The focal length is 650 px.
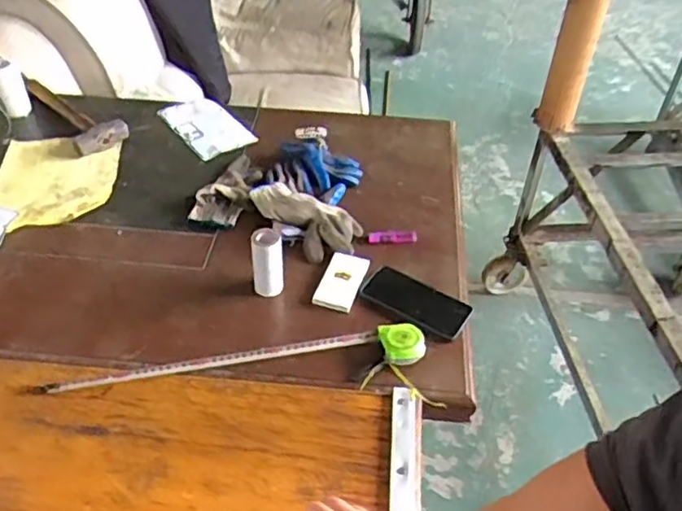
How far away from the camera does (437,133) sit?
1.237 m

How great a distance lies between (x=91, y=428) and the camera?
2.599 feet

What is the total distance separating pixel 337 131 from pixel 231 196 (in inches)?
11.17

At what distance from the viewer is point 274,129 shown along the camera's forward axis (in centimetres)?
126.0

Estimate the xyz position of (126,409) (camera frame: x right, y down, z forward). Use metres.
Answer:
(-0.269, 0.194, 0.813)

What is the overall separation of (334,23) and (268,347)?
1.731 m

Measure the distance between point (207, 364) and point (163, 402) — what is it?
0.238ft

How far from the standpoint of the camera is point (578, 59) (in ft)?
4.806

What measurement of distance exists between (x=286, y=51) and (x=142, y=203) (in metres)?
1.294

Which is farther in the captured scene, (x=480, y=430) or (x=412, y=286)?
(x=480, y=430)

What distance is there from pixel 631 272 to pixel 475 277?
3.425 feet

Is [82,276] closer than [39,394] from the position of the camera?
No

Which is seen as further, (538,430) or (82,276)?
(538,430)

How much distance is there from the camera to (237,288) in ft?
3.245

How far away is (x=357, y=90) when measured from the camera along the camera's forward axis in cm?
222.3

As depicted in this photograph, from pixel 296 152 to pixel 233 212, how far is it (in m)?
0.182

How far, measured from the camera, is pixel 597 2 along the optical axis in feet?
4.397

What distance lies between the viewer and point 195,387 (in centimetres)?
83.4

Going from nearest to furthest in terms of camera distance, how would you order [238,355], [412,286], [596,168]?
[238,355], [412,286], [596,168]

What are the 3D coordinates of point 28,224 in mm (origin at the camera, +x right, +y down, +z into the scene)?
(-516, -50, 1067)

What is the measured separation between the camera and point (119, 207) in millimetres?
1106

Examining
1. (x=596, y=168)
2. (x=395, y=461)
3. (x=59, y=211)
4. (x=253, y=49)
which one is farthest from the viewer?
(x=253, y=49)

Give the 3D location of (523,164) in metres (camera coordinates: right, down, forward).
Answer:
(0.690, -0.343, 2.444)
